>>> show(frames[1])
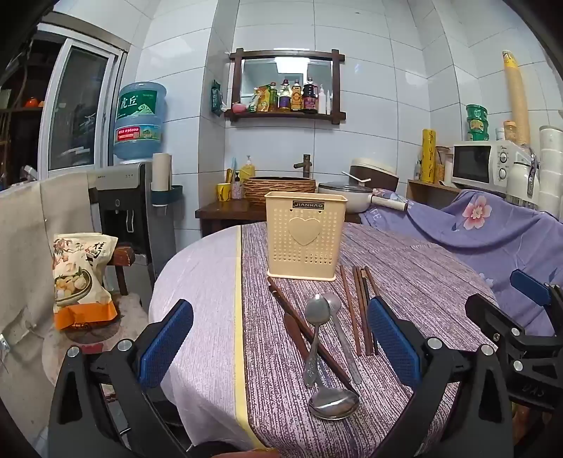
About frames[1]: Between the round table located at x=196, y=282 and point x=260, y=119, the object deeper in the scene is point x=260, y=119.
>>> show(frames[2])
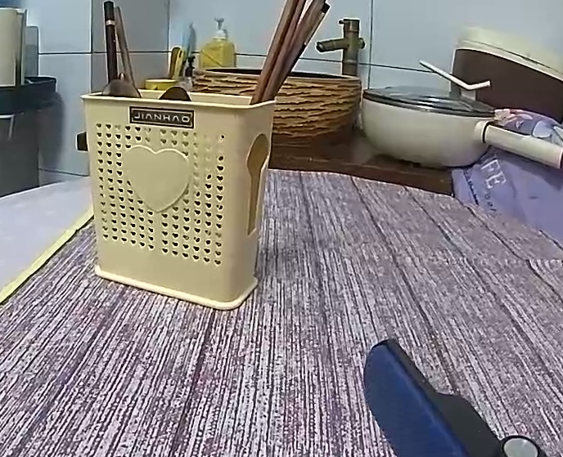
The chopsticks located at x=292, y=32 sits 0.37 m from the camera.
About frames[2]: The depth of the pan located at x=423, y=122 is 0.89 m.
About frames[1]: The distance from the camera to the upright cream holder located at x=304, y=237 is 0.38 m.
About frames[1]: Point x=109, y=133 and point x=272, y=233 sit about 1.14 m from each other.
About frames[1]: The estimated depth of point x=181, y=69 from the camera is 0.81 m.
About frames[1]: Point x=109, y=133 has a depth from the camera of 0.79 m.
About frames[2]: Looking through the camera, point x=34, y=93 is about 0.96 m away.
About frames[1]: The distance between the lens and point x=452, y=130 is 0.93 m.
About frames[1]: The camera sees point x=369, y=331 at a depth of 0.26 m.
